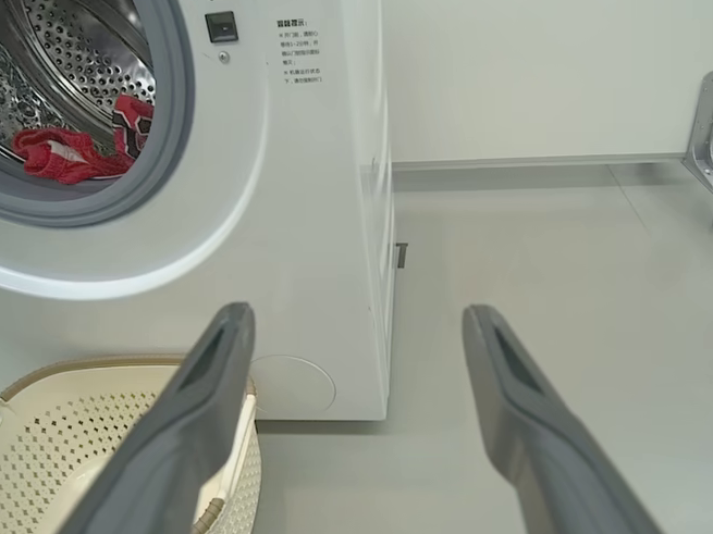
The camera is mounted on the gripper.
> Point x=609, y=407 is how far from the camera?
Approximately 65.1 centimeters.
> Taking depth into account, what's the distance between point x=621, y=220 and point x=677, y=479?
~54.6 centimeters
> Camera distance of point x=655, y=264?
That's 87.4 centimeters.
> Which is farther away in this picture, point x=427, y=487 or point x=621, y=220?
Looks like point x=621, y=220.
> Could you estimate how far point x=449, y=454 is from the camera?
It's 61.0 centimeters away.
